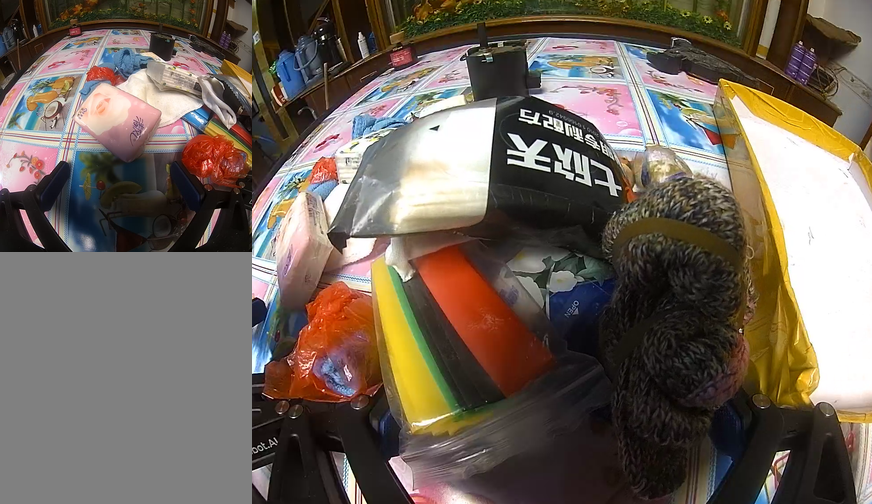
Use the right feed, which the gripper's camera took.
Input: distance from camera to point x=667, y=98? Use cm.
Output: 23.4
Input: Next, the distance between point x=722, y=138 and point x=668, y=79. Use cm.
Output: 15.3
Input: Depth reading at point x=668, y=79? Use cm.
Output: 27.8
Input: Say whether point x=725, y=163 is located less than 40 centimeters from the camera that shot this. Return a boolean.
Output: True
Input: How far do you reckon point x=667, y=98 is from point x=665, y=54? Use cm.
Output: 13.1
